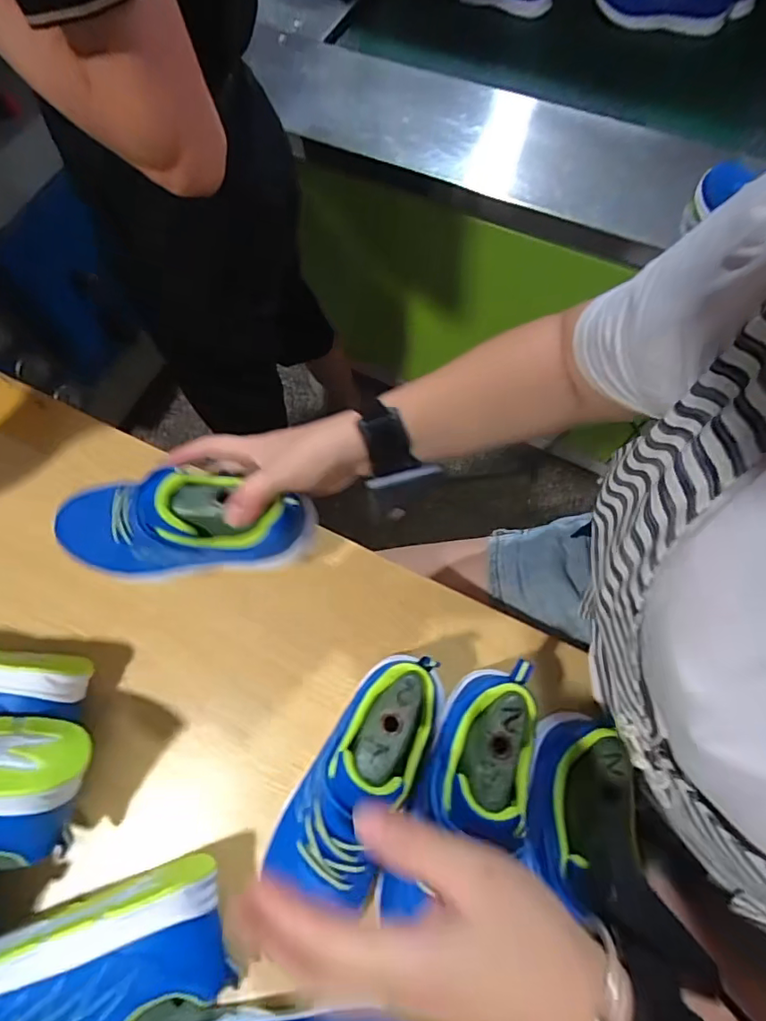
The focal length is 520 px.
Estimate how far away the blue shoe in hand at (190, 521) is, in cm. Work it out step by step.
Endpoints: (55, 536), (312, 505)
True span ~ 22.0 cm
Span in pixels = sqrt((312 - 55)**2 + (536 - 505)**2) = 259 px
Depth = focal length * true span / span in pixels = 520 * 22.0 / 259 = 44.2 cm
